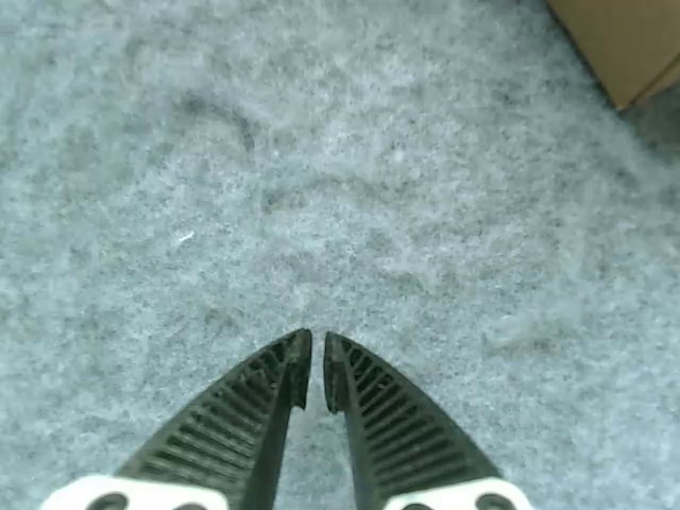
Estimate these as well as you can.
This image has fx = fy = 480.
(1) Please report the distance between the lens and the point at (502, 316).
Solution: The camera sees the point at (502, 316) at a depth of 135 mm.
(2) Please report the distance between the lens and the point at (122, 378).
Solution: The camera sees the point at (122, 378) at a depth of 142 mm.
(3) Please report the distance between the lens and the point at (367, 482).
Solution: The camera sees the point at (367, 482) at a depth of 80 mm.
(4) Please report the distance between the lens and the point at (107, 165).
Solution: The camera sees the point at (107, 165) at a depth of 153 mm.
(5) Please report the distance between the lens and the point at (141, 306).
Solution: The camera sees the point at (141, 306) at a depth of 145 mm.
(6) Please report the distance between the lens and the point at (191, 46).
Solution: The camera sees the point at (191, 46) at a depth of 157 mm.
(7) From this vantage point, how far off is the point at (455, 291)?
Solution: From the viewpoint of this photo, the point at (455, 291) is 137 mm away.
